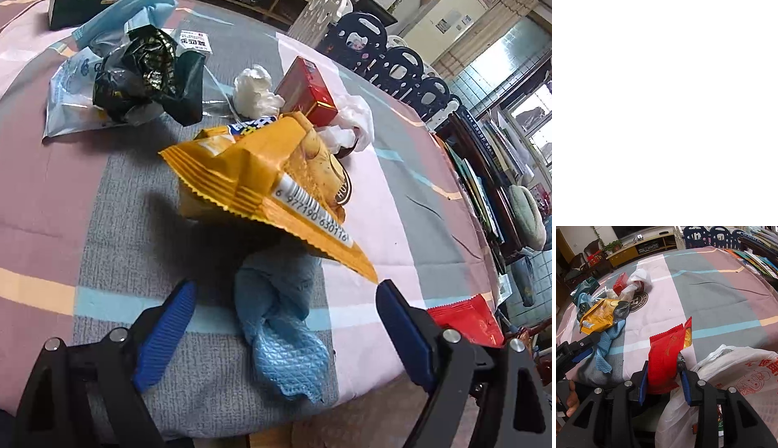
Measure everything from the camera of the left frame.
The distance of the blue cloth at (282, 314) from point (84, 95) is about 18.2 centimetres.
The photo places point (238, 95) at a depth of 19.6 centimetres.
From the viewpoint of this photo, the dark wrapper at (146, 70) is 11.6 centimetres away.
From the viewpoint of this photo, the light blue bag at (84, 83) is 11.8 centimetres away.
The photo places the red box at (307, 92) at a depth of 19.2 centimetres.
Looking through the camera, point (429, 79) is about 135.6 centimetres away.
